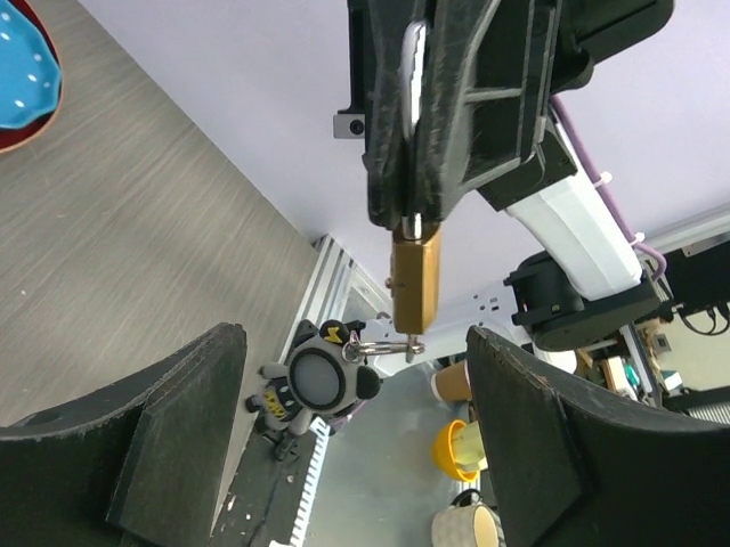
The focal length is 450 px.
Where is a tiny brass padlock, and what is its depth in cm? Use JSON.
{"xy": [414, 285], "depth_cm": 11.5}
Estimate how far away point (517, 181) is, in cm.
28.9
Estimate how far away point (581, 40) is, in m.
0.236
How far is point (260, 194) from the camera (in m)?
0.755
